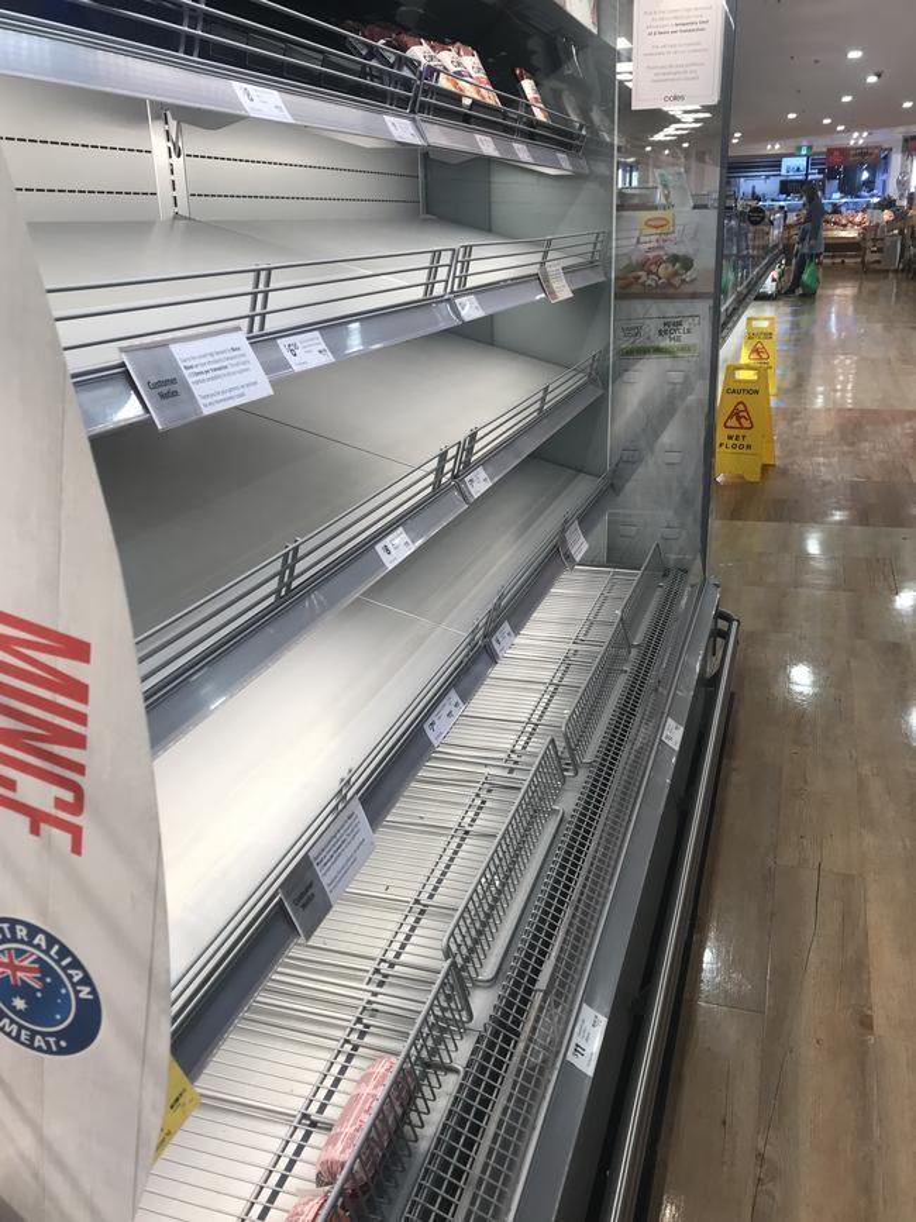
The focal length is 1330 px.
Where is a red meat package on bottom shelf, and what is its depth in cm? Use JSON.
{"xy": [358, 1124], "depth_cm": 158.0}
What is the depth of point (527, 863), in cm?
215.0
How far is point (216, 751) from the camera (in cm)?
181.6
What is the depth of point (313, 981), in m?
1.873
